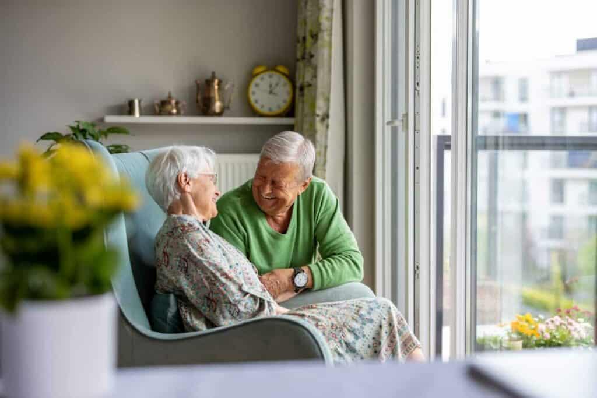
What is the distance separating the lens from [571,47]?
1.98 meters

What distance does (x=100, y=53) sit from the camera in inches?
172

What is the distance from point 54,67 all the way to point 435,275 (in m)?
2.78

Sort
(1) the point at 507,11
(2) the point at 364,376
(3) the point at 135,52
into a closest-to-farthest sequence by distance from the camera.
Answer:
(2) the point at 364,376, (1) the point at 507,11, (3) the point at 135,52

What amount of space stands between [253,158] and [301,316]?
8.53 ft

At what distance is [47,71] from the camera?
4.34m

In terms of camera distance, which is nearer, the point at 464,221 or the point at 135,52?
the point at 464,221

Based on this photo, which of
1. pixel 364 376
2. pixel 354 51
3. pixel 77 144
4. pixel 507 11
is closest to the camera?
pixel 364 376

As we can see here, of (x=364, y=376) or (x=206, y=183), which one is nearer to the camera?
(x=364, y=376)

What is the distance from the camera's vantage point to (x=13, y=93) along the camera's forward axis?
14.1 feet

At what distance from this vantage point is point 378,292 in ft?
11.7

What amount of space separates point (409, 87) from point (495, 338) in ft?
3.92

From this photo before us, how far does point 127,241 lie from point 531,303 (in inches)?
51.9

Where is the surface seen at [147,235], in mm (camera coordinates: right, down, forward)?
(-459, 111, 2020)

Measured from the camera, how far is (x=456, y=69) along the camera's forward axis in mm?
2584

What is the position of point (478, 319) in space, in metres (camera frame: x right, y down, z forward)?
(0.69, 0.47, 2.57)

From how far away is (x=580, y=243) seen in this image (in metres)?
1.97

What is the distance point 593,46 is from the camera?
1884 millimetres

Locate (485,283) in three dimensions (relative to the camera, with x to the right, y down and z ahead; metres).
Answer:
(0.70, 0.31, 2.48)

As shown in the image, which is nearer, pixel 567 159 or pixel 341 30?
pixel 567 159

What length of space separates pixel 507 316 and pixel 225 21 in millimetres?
2971

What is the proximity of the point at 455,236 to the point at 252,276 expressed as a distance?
3.24 ft

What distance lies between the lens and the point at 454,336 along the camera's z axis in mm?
2670
